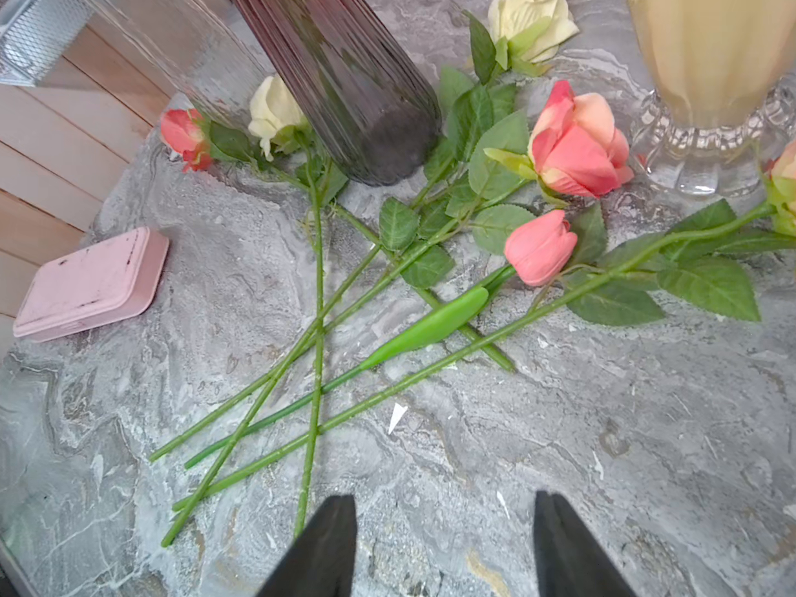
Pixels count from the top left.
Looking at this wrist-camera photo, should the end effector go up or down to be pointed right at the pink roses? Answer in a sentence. The answer is up.
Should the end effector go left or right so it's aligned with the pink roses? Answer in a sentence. It's right for the pink roses.
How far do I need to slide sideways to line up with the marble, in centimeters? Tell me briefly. Roughly 13.6 cm right for the marble.
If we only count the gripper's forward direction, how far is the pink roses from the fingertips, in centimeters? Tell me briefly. Looks like 19.9 cm.
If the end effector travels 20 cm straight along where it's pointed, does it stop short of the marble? no
